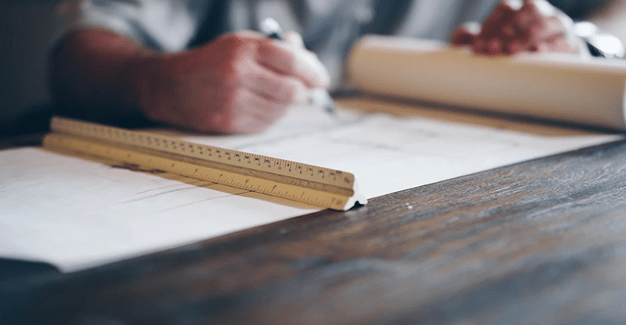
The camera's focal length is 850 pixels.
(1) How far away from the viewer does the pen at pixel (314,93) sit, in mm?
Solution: roughly 852 millimetres
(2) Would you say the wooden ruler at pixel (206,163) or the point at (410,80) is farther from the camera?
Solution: the point at (410,80)
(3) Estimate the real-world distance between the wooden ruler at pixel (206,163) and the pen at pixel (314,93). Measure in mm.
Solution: roughly 285 millimetres
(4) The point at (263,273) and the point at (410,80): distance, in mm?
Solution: roughly 489 millimetres
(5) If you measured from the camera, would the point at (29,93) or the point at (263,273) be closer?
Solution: the point at (263,273)
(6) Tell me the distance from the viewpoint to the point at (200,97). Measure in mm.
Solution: roughly 687 millimetres
